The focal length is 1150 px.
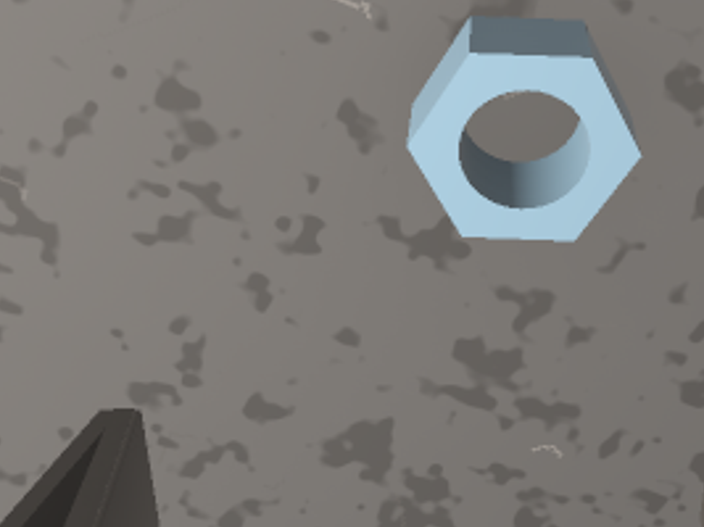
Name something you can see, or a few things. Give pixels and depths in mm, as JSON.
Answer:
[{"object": "nut", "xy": [526, 185], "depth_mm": 191}]

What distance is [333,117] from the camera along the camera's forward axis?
19.8 cm

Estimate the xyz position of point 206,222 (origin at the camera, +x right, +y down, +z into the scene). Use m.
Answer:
(-0.026, -0.007, 0.211)

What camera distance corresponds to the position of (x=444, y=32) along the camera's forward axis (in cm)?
18.8

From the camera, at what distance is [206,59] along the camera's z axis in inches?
7.66

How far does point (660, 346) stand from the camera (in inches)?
8.49

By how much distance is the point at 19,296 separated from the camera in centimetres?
22.4

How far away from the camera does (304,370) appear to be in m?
0.227

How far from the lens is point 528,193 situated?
7.41 inches

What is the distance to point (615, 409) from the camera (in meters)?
0.224
